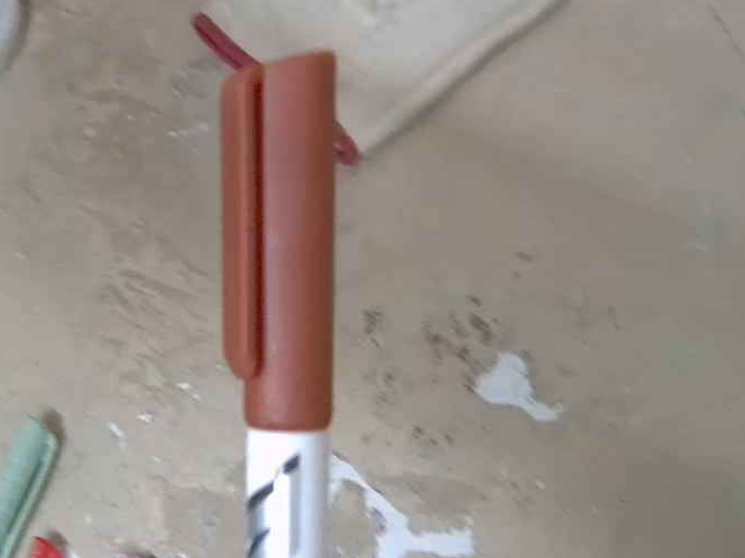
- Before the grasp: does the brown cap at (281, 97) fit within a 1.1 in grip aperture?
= Yes.
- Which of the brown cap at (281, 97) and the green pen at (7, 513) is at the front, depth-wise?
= brown cap
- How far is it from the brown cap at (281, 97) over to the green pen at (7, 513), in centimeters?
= 24.6
